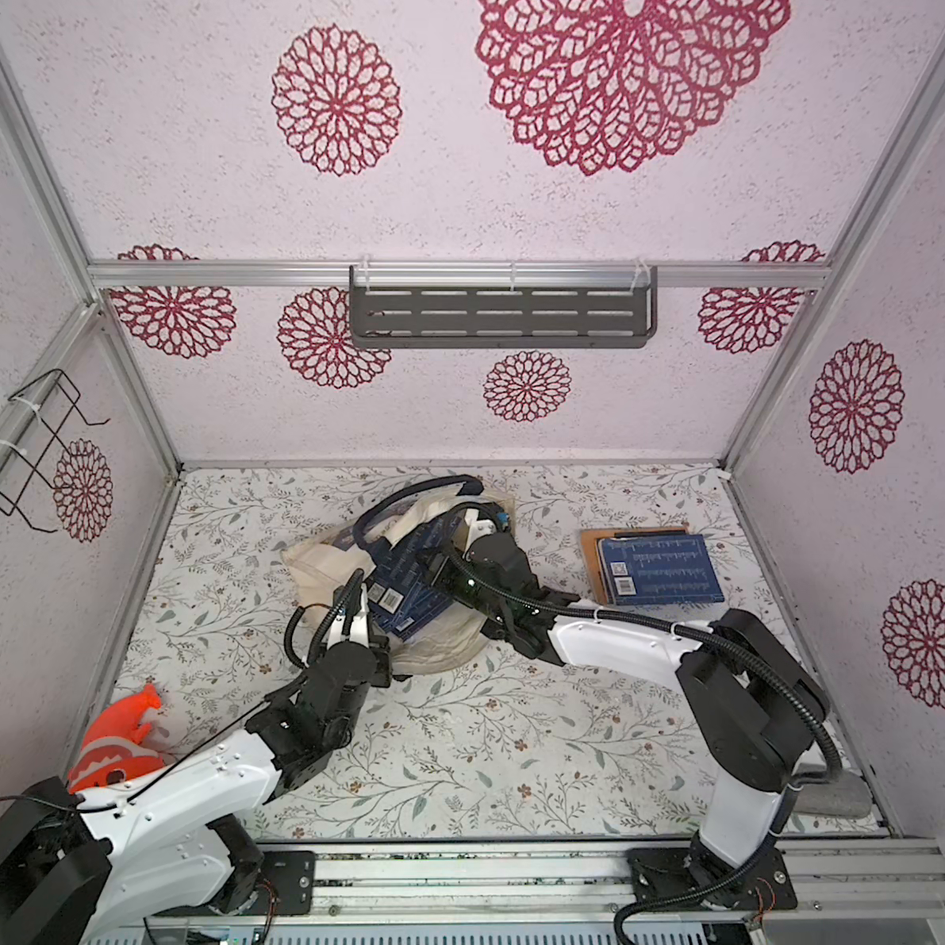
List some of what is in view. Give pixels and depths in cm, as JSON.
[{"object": "blue grid cover book", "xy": [636, 570], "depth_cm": 102.8}, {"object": "aluminium front rail", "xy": [878, 880], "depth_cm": 77.0}, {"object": "red plastic object", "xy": [112, 751], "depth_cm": 78.2}]
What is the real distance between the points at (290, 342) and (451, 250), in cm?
33.1
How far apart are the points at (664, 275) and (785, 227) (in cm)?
19.2
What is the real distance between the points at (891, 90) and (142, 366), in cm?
121.0
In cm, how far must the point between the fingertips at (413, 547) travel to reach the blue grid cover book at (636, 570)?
41.4
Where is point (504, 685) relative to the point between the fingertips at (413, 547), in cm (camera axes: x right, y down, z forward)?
14.2, 21.9, 4.9
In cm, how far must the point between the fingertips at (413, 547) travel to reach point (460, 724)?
27.4
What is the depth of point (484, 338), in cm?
95.4
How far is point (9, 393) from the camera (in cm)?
79.9
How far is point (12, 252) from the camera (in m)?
0.797
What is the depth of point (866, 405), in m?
0.913
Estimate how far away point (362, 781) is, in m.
0.838
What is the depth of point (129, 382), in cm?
108.0
